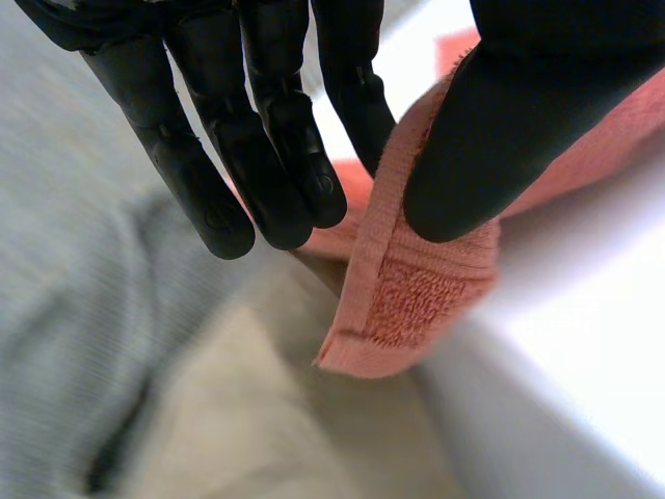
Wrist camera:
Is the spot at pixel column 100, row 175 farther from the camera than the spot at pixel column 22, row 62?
Yes.
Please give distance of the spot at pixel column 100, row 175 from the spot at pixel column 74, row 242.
0.099 metres.
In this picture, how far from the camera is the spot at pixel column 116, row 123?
0.522 metres.
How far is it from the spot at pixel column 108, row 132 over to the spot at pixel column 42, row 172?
0.093 metres.
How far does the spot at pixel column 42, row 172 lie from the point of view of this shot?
0.504 metres.
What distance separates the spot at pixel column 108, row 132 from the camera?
0.521 metres.
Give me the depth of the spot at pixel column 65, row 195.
0.524 metres.
